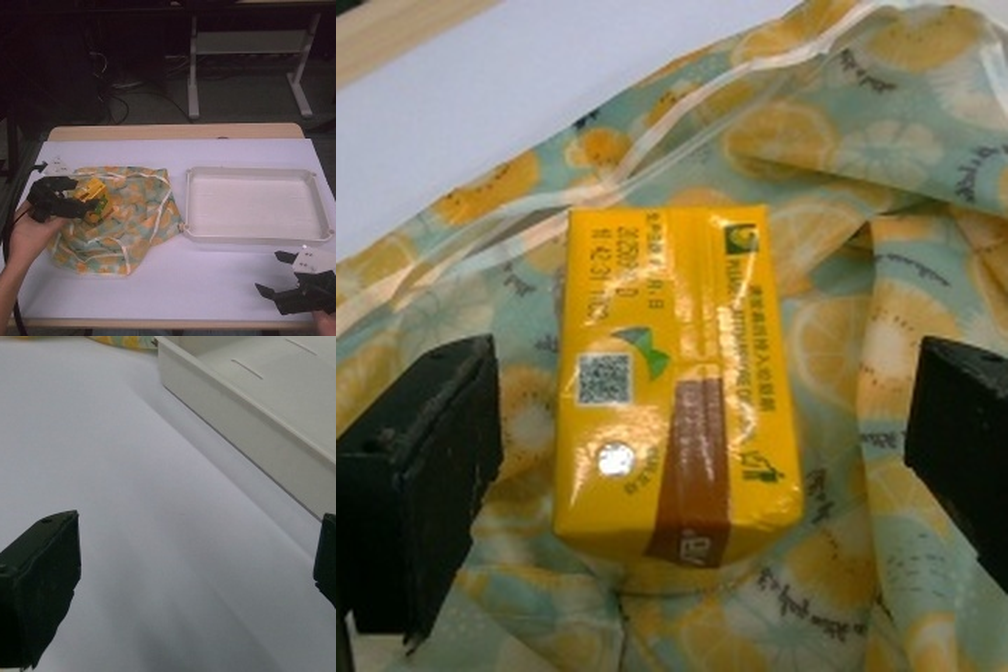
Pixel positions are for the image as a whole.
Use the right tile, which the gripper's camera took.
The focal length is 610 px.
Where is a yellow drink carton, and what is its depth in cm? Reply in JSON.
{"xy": [676, 379], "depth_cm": 10.6}
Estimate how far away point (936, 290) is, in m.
0.185
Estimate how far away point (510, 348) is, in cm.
20.9
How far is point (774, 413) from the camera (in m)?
0.103
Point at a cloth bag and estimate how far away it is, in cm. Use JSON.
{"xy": [925, 180], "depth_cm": 19.9}
